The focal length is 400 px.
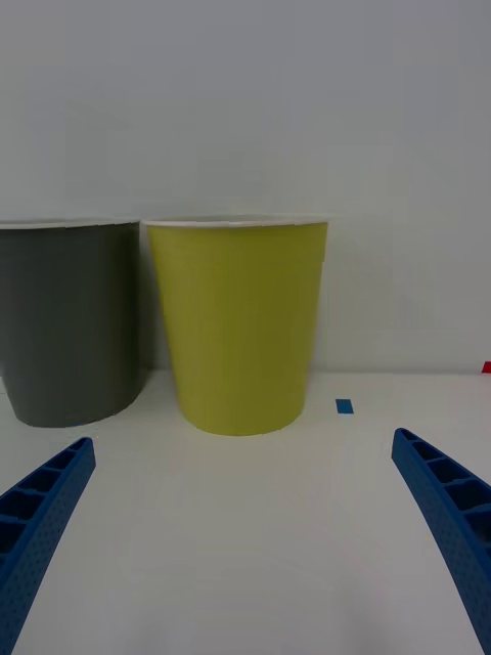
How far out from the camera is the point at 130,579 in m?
0.275

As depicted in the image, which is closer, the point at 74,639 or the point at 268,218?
the point at 74,639

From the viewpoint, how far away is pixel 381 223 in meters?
0.534

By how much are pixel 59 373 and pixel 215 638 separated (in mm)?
304

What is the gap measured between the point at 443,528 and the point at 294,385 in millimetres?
339

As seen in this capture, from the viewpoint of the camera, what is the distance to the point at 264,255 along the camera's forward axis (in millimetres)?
363

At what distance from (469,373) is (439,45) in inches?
17.10

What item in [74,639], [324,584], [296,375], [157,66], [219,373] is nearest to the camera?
[74,639]

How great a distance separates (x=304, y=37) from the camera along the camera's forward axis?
0.464 meters

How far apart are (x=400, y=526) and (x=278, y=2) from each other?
55.4cm

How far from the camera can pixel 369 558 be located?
0.951ft

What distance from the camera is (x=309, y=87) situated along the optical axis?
0.482 m

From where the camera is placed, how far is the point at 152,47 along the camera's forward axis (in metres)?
0.476

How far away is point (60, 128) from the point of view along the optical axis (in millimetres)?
513

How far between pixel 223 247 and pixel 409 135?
311 mm

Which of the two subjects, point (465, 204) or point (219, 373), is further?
point (465, 204)

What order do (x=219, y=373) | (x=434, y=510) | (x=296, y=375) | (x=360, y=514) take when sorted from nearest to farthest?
(x=434, y=510) → (x=360, y=514) → (x=219, y=373) → (x=296, y=375)

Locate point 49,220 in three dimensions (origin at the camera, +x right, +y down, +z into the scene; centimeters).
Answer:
(-27.2, -15.1, 55.7)

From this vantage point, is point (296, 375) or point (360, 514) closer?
point (360, 514)

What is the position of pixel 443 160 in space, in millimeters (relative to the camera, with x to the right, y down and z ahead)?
(251, -212, 502)

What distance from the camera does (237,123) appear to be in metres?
0.500

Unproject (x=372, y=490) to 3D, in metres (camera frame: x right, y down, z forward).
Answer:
(0.116, 0.146, 0.358)

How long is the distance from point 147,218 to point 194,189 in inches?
3.02
